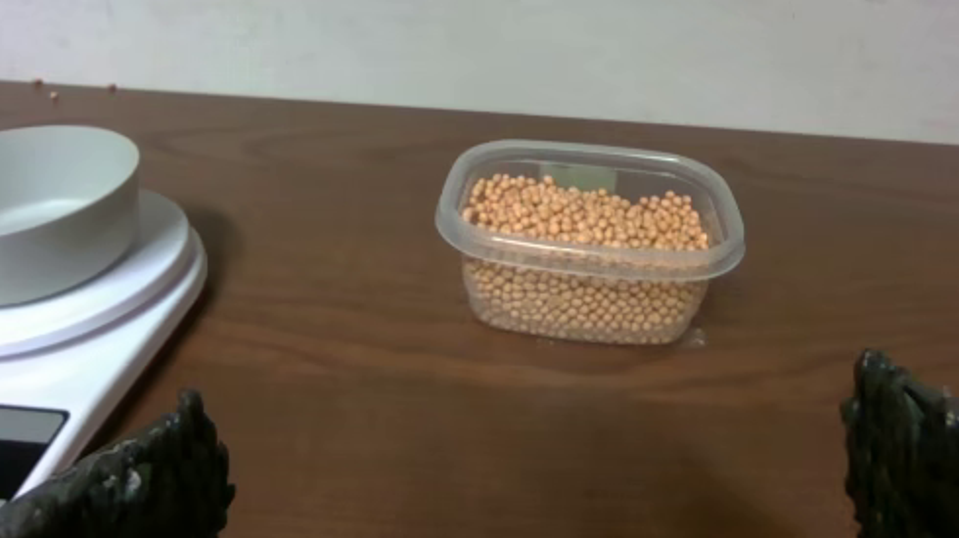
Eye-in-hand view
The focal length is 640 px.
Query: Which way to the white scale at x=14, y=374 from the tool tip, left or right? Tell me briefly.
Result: For alignment with the white scale at x=14, y=374, the direction of travel is left.
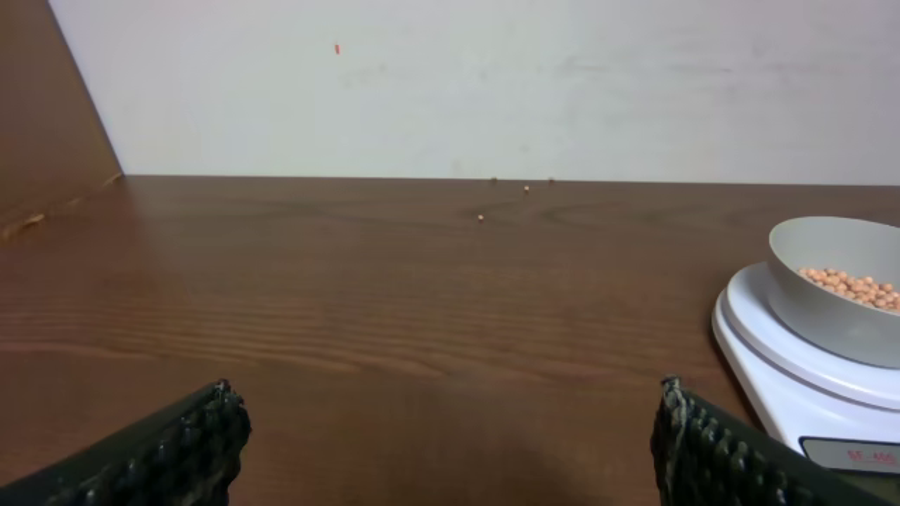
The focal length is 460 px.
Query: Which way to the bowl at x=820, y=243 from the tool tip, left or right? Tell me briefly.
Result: For alignment with the bowl at x=820, y=243, the direction of travel is right.
